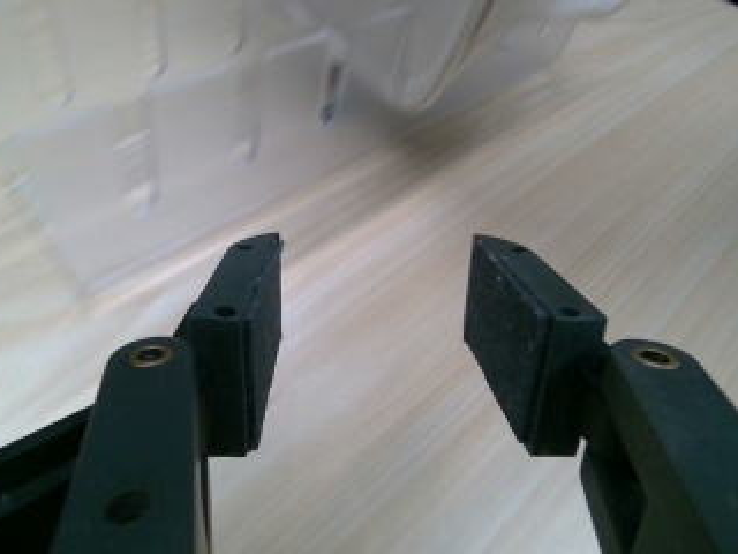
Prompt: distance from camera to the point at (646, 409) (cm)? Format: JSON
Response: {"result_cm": 6.3}

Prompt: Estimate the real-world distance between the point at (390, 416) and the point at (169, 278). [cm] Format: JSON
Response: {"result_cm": 9.7}

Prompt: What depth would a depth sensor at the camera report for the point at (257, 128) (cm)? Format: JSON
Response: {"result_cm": 17.8}

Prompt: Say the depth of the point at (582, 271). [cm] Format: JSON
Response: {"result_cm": 22.4}

